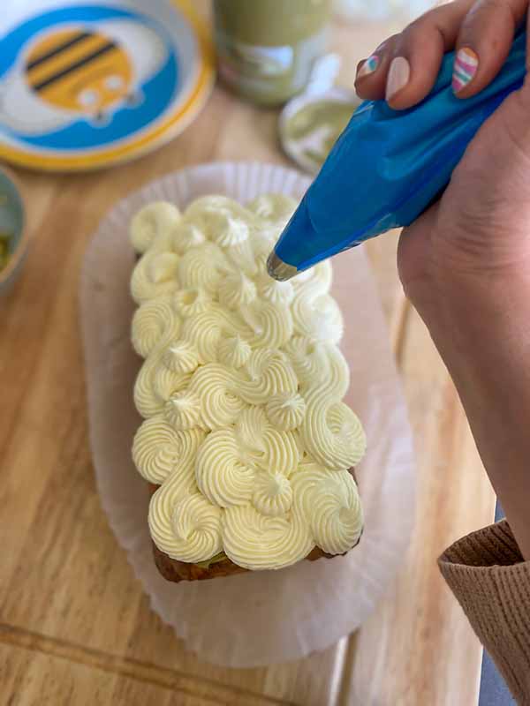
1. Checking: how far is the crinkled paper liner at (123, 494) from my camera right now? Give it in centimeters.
Approximately 54 cm
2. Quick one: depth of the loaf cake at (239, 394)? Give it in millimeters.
Approximately 504 mm
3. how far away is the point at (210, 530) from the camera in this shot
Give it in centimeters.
Approximately 48 cm
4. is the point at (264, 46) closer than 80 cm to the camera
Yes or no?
Yes
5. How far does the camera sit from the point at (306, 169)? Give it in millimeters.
Approximately 638 mm
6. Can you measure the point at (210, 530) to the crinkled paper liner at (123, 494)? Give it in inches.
Approximately 3 in
